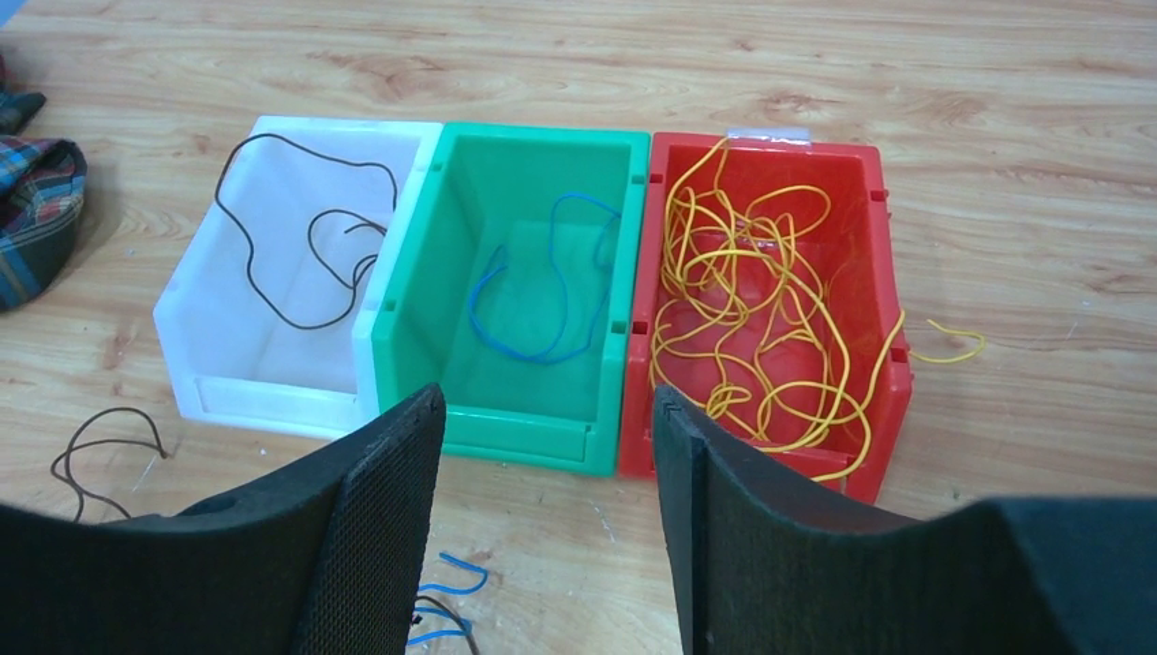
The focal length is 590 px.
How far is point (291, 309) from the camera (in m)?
0.383
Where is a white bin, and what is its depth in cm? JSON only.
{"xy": [239, 395], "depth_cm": 31.1}
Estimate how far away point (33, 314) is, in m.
0.402
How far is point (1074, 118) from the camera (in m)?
0.404
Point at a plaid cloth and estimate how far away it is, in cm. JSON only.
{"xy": [41, 163], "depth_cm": 42.3}
